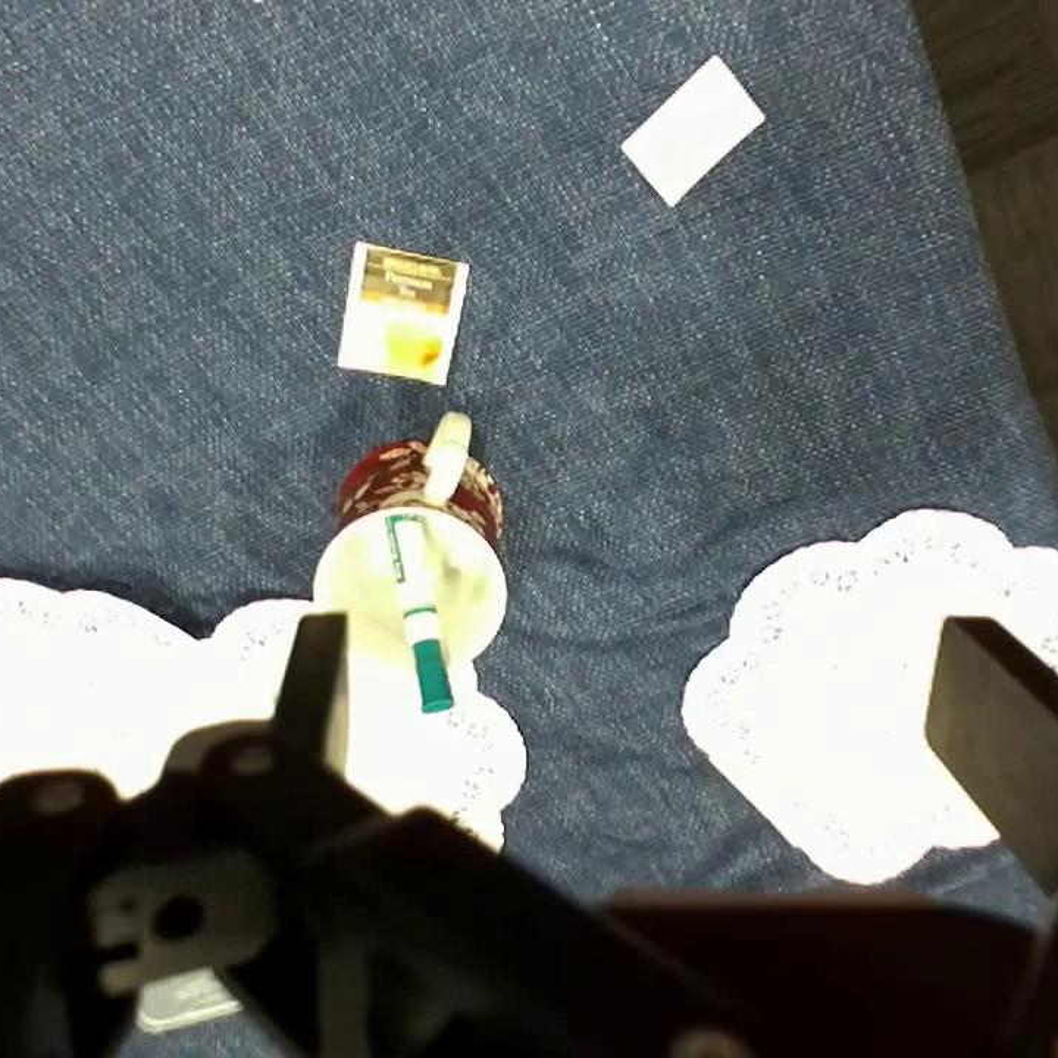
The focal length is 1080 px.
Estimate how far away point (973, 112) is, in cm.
124.9
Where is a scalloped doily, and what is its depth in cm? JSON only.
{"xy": [808, 688], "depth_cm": 64.9}
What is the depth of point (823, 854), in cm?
70.5
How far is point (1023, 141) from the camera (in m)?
1.26
